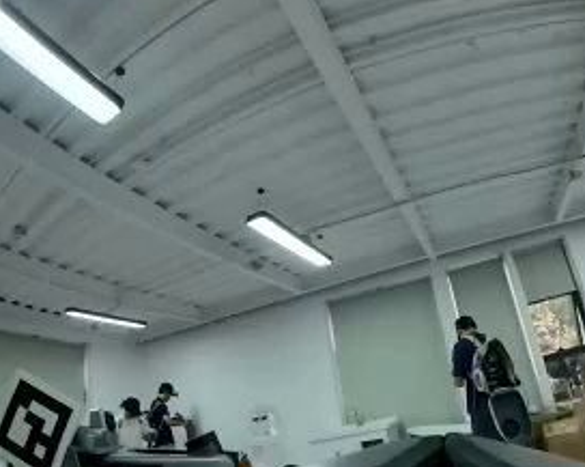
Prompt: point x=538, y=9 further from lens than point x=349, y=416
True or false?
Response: false

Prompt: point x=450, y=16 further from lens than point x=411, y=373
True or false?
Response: false

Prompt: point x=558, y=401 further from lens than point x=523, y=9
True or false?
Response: true

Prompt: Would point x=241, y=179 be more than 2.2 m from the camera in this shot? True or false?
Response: true

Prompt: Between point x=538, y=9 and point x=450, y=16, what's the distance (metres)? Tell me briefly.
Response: The distance from point x=538, y=9 to point x=450, y=16 is 0.5 m.

